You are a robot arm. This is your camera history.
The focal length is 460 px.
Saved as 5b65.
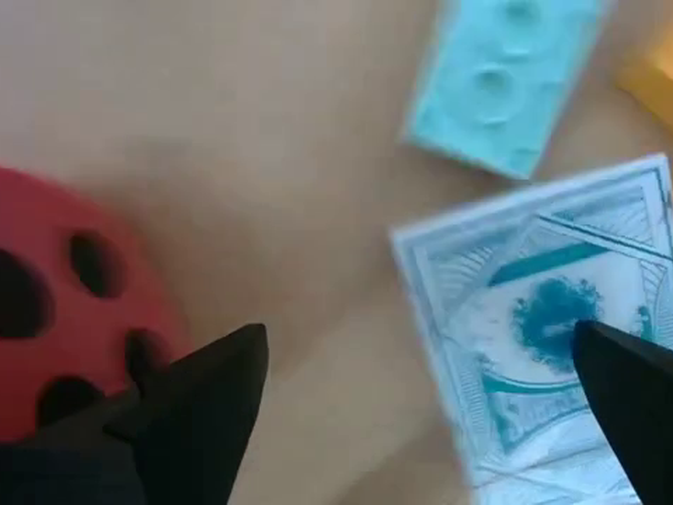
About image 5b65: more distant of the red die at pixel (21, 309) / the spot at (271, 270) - the spot at (271, 270)
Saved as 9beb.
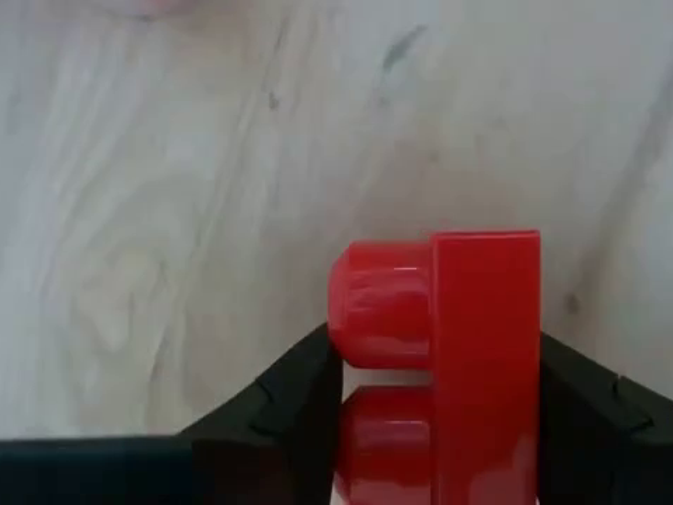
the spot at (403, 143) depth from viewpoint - 113 mm
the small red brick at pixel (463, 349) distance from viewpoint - 77 mm
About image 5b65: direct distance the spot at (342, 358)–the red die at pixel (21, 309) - 85 mm
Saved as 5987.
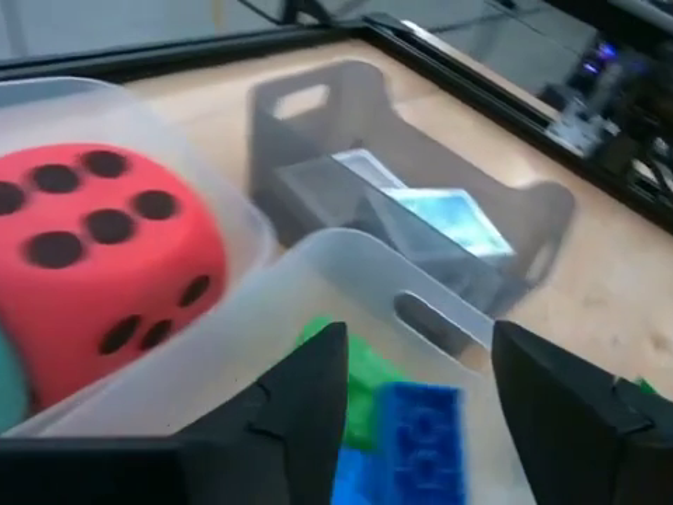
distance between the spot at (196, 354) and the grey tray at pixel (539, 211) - 253 mm
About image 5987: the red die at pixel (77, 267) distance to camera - 152 mm
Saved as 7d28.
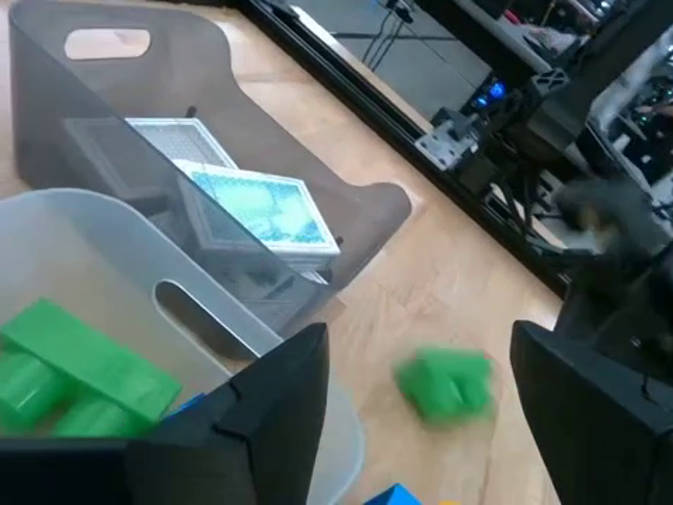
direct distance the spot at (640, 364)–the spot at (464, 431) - 127 mm
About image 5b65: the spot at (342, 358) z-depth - 145 mm
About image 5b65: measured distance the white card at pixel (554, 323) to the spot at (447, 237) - 37 mm
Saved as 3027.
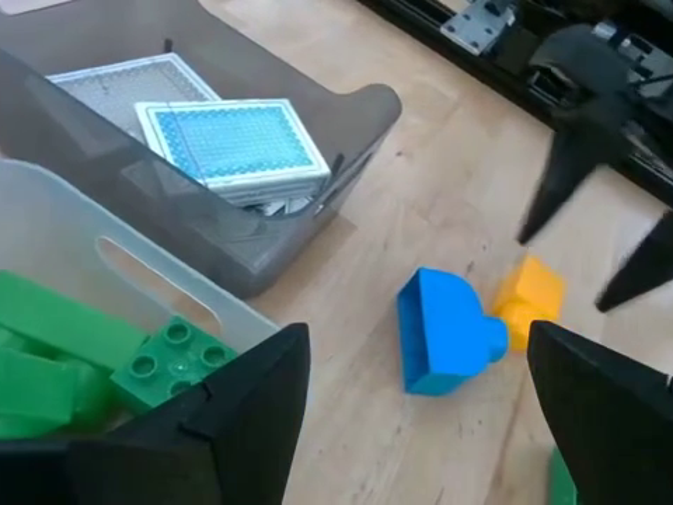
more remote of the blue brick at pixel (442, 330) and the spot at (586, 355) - the blue brick at pixel (442, 330)
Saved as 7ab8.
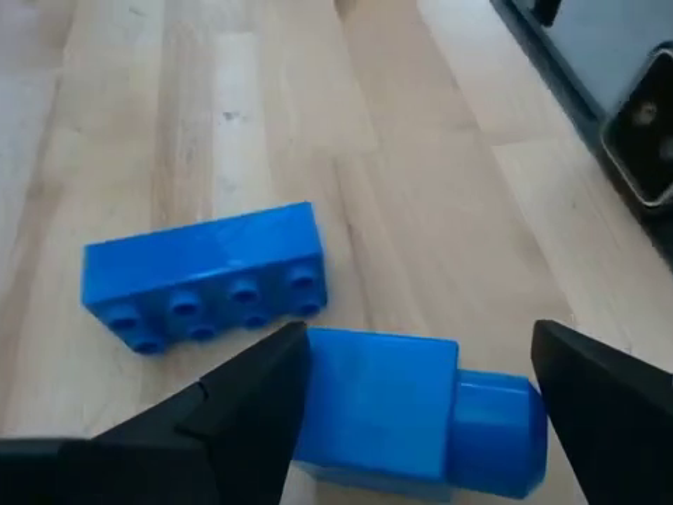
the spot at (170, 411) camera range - 66 mm
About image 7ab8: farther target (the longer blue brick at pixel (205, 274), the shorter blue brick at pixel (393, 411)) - the longer blue brick
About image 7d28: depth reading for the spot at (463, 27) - 880 mm
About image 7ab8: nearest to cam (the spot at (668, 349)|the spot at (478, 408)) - the spot at (478, 408)
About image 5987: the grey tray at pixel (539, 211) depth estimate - 313 mm
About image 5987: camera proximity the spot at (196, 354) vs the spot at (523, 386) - the spot at (523, 386)
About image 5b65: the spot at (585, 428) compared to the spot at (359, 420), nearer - the spot at (585, 428)
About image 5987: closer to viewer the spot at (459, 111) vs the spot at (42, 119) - the spot at (42, 119)
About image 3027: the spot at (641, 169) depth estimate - 443 mm
